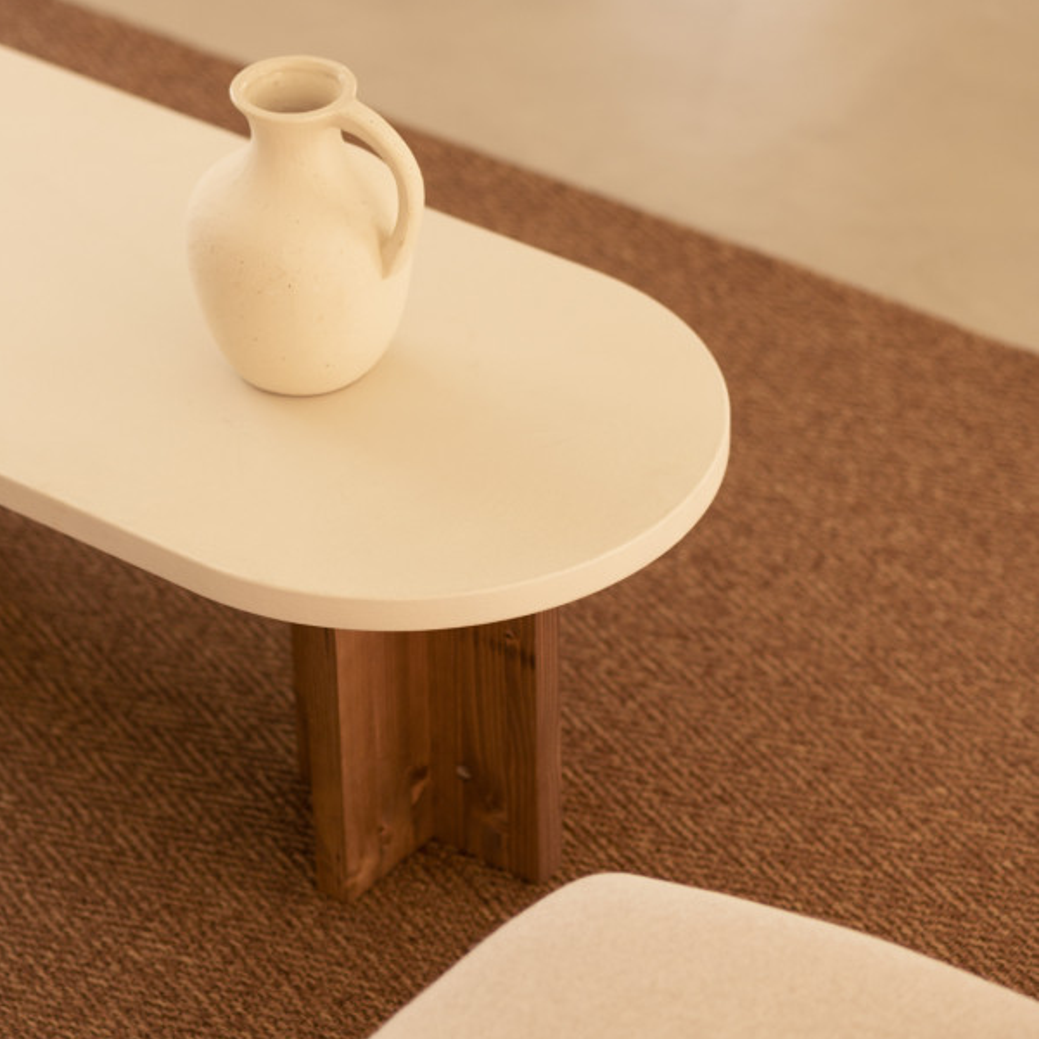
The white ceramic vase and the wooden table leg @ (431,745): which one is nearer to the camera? The white ceramic vase.
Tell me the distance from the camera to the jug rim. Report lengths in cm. 244 centimeters.
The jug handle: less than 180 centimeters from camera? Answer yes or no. No.
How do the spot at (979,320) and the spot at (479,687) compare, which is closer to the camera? The spot at (479,687).
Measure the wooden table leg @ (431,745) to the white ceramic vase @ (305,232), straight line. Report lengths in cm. 56 centimeters.
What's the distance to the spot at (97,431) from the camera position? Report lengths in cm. 249 centimeters.
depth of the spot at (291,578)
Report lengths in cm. 235 centimeters.
